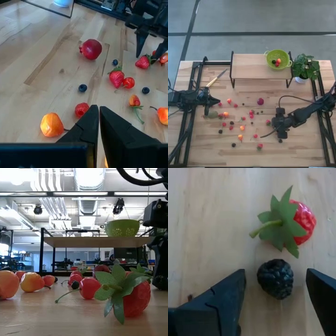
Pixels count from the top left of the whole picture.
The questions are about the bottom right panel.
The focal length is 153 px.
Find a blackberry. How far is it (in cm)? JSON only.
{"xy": [276, 278], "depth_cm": 9.5}
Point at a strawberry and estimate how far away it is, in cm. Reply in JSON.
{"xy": [299, 220], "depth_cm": 8.8}
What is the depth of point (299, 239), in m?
0.094
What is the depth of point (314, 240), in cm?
11.6
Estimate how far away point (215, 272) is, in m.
0.107
